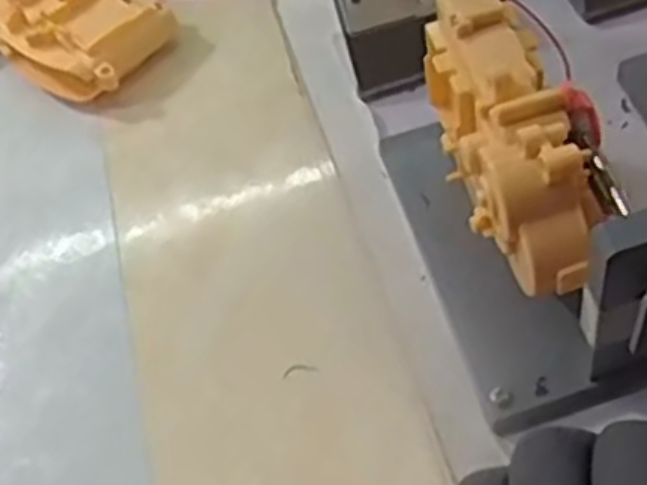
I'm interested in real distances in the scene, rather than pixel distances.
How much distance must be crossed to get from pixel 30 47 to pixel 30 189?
6.8cm

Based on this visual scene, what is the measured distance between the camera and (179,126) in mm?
492

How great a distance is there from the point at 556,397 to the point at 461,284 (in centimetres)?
5.1

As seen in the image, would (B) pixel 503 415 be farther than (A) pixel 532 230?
Yes

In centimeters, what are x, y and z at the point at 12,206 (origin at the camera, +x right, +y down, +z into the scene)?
(-14.4, -1.7, 47.8)

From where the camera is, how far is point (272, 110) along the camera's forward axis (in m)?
0.486

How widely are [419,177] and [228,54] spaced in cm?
19.6

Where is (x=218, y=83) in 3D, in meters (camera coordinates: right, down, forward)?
(-0.052, -0.081, 0.501)

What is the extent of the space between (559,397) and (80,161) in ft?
0.923

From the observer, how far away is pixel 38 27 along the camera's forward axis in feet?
1.588

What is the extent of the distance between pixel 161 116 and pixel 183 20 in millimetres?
63

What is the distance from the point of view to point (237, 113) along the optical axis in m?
0.492

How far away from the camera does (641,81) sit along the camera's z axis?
1.192 ft

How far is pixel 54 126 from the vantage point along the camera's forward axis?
495mm

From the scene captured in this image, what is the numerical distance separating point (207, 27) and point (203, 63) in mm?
22

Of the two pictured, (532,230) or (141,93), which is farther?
(141,93)

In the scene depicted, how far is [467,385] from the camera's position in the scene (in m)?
0.303

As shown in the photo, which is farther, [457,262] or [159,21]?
[159,21]

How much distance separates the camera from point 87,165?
1.577 feet

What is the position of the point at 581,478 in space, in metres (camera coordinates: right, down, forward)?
(0.066, 0.060, 0.240)

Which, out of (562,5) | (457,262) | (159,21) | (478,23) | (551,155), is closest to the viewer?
(551,155)

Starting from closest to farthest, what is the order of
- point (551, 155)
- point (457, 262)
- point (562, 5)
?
point (551, 155) → point (457, 262) → point (562, 5)

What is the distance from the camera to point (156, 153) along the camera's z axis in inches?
18.98
